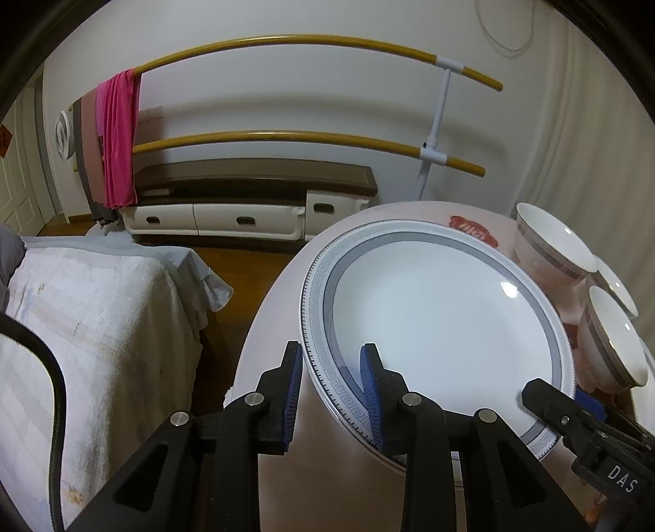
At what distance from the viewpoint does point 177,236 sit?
1300 millimetres

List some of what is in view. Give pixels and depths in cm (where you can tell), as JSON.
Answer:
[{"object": "pink cloth", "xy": [119, 139]}, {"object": "towel-covered bed", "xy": [94, 327]}, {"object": "low cabinet", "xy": [246, 204], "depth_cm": 114.8}, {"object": "round table", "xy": [328, 475], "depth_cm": 10.2}]

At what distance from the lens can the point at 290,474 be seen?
10.0 cm

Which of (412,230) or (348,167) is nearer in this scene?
(412,230)

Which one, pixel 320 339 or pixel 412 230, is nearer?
pixel 320 339

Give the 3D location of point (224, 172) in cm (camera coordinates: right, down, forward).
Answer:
(-53.5, -58.3, 112.4)

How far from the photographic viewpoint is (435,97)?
0.997 meters

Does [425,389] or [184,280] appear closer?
[425,389]

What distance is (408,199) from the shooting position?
57.10 inches

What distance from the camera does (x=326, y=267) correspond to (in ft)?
0.542

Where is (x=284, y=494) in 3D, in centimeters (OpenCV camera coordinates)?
(-2.2, 10.1, 9.1)

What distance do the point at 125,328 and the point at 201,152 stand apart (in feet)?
4.393

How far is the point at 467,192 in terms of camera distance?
137.3cm

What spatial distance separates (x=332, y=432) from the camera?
0.393 feet

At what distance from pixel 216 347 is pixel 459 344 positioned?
2.833 ft

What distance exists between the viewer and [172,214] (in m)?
1.177

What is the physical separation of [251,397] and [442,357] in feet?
0.414

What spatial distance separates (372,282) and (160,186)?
4.734 ft
